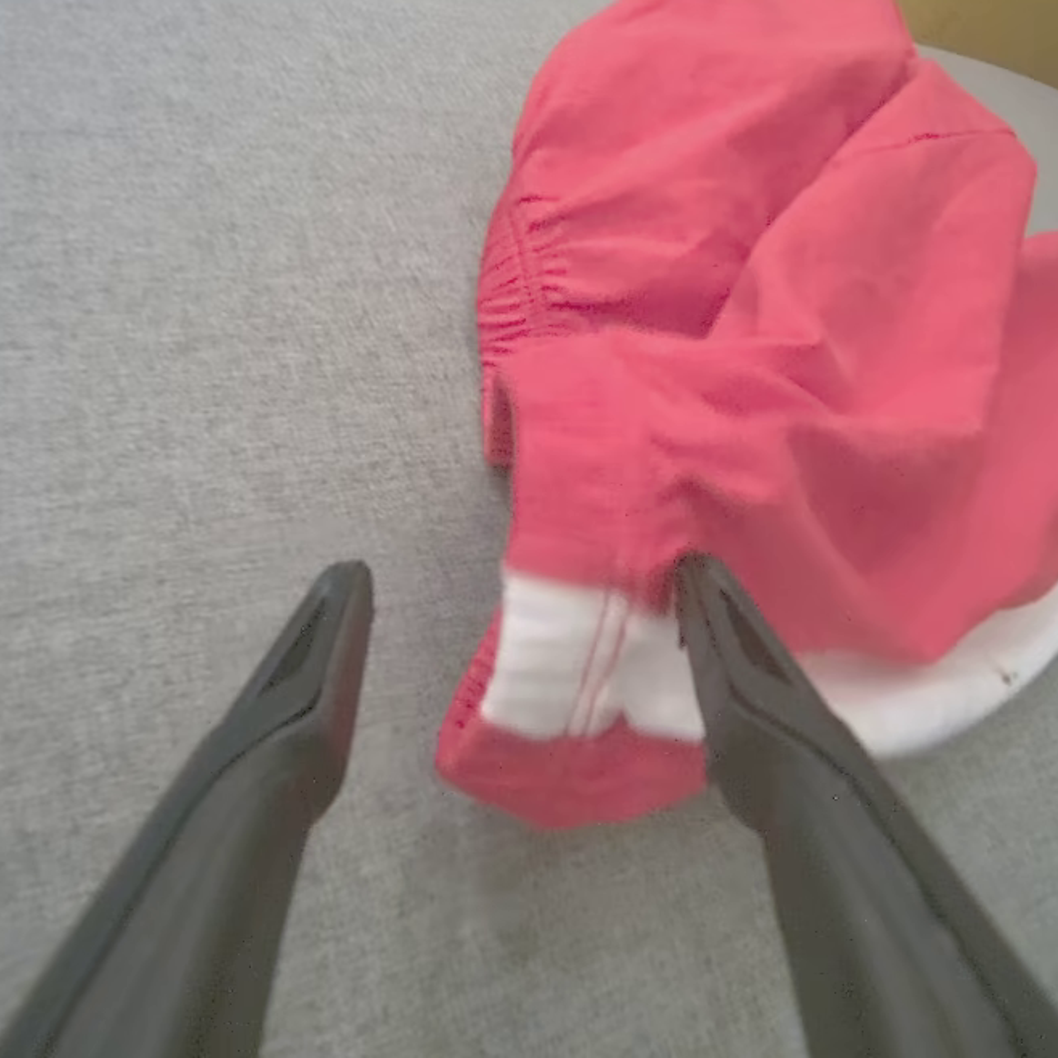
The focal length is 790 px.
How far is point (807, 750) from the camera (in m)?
0.076
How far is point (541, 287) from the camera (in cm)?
17.4
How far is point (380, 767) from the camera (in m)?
0.134
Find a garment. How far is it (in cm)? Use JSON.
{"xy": [825, 319], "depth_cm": 16.8}
